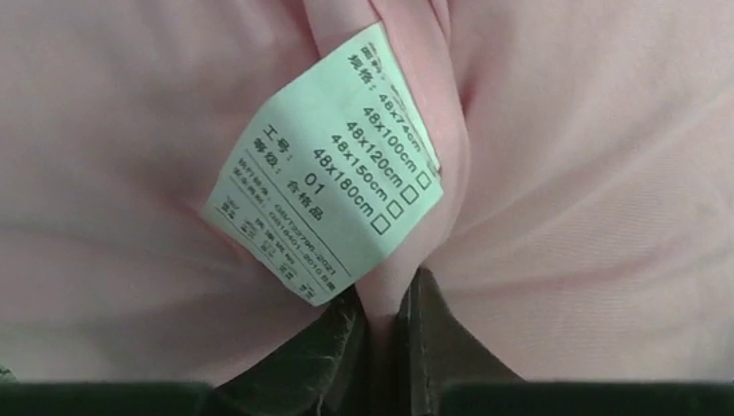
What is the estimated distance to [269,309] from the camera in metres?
0.153

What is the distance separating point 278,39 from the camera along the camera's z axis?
12.9 cm

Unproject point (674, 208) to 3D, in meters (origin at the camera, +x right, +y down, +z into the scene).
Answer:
(0.092, 0.000, 0.164)

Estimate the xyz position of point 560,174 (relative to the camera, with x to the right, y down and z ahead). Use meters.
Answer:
(0.053, -0.009, 0.154)

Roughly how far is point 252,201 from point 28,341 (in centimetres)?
8.2

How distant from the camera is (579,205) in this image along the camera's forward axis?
0.158m

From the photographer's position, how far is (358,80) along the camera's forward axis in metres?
0.109

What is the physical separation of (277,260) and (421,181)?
0.034 m

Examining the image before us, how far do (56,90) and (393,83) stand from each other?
0.262ft

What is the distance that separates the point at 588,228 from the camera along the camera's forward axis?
0.524ft

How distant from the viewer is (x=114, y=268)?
152 millimetres

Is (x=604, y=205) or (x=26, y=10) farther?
(x=604, y=205)

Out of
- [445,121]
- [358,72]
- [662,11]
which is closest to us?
[358,72]

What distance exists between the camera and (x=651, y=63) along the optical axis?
0.153 meters

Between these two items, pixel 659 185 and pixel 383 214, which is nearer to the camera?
pixel 383 214

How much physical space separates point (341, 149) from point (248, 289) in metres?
0.059

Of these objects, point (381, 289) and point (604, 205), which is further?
point (604, 205)

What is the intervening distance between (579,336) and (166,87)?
0.130 metres

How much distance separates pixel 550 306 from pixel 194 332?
0.322 feet

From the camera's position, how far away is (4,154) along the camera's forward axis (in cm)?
14.2

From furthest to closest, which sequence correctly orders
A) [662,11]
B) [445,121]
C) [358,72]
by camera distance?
[662,11], [445,121], [358,72]

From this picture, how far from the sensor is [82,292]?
0.153 meters

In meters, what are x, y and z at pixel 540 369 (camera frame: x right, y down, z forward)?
(0.051, 0.047, 0.165)
